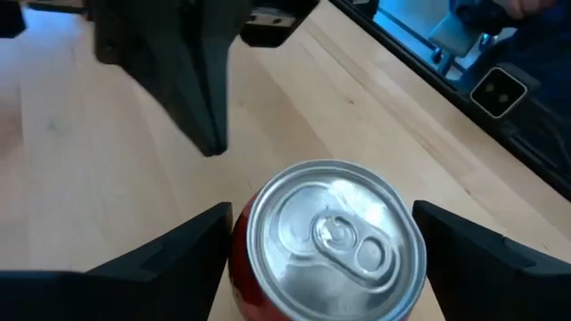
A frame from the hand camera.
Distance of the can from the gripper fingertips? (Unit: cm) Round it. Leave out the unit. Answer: 3
